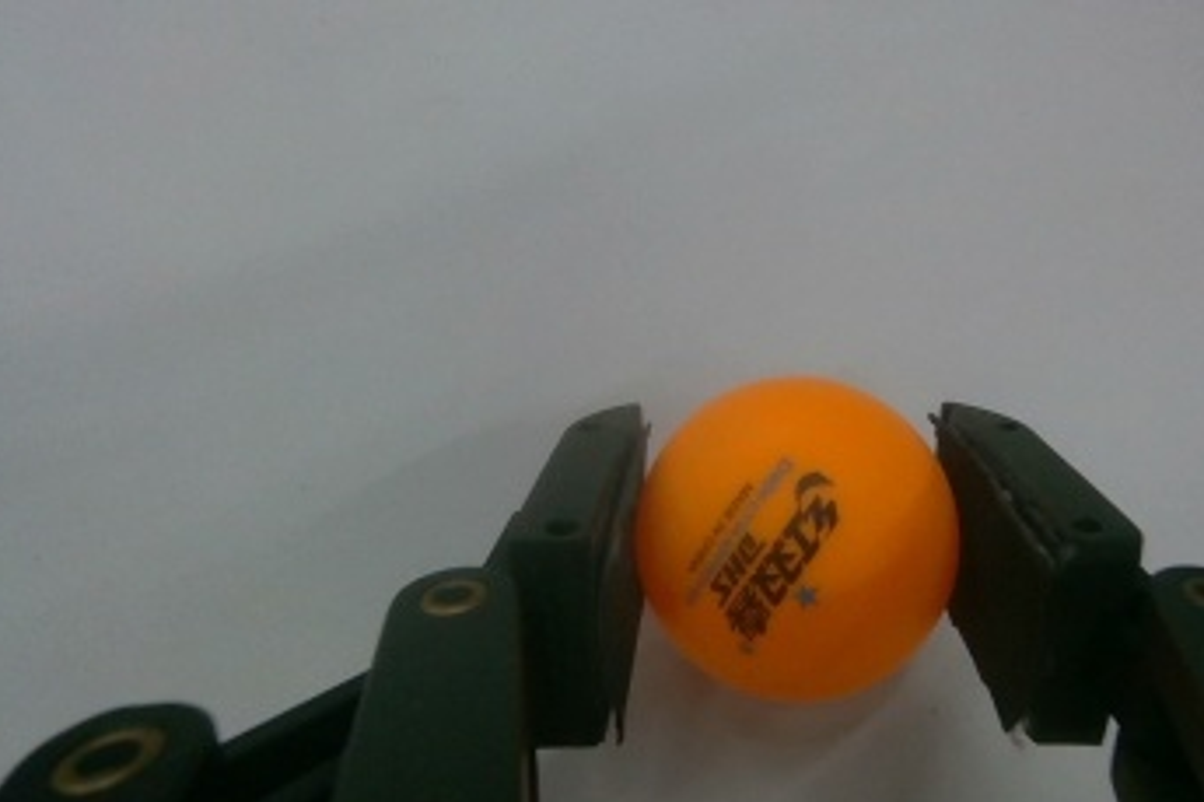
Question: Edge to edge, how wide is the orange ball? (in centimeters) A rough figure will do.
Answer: 4 centimeters

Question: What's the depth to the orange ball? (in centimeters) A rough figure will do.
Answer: 8 centimeters

